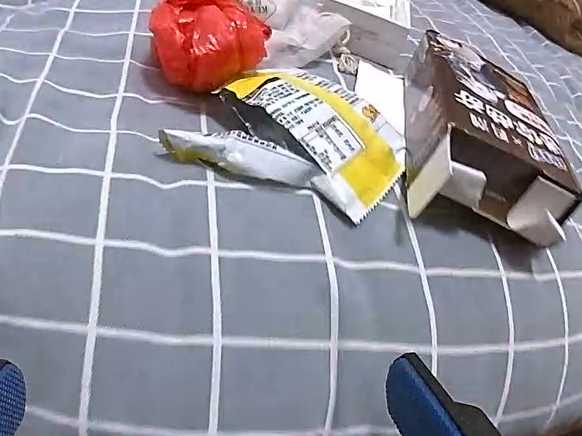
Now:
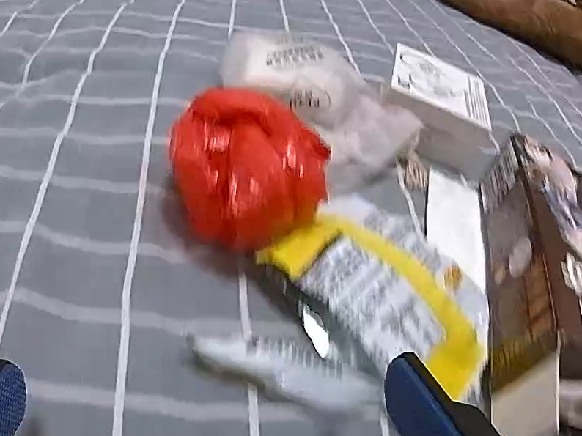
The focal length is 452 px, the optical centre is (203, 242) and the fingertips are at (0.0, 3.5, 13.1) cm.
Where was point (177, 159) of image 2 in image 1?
[154, 28]
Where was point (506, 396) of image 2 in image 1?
[415, 181]
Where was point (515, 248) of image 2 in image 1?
[423, 95]
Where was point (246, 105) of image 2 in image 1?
out of view
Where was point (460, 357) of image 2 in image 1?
[380, 166]
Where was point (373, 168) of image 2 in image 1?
[310, 54]
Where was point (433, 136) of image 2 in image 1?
[362, 37]
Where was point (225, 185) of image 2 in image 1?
[189, 40]
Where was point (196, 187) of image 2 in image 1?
[168, 48]
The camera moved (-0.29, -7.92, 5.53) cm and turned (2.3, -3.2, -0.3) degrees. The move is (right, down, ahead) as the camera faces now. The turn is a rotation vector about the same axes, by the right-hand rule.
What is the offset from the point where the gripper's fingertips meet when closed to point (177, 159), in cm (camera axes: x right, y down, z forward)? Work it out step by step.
Same point in image 1: (154, 28)
Lens distortion: too large to triangulate
Depth ≈ 19.0 cm
Right of the camera = (x - centre x) × depth / focal length = (177 - 203) × 19.0 / 452 = -1.1 cm
Down from the camera = (y - centre y) × depth / focal length = (159 - 242) × 19.0 / 452 = -3.5 cm
Offset = (right, down, depth) - fingertips = (-1.1, -3.5, 19.0) - (0.0, 3.5, 13.1) = (-1.1, -7.0, 5.9) cm
Would closing now pinch that exact spot? no
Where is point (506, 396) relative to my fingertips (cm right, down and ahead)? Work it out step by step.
Same point in image 1: (415, 181)
Lens distortion: too large to triangulate
Depth ≈ 13.8 cm
Right of the camera ≈ 11.7 cm
Down from the camera ≈ 5.9 cm
Offset = (right, down, depth) - fingertips = (11.7, 5.9, 13.8) - (0.0, 3.5, 13.1) = (11.7, 2.4, 0.7) cm
Would closing now pinch that exact spot? no
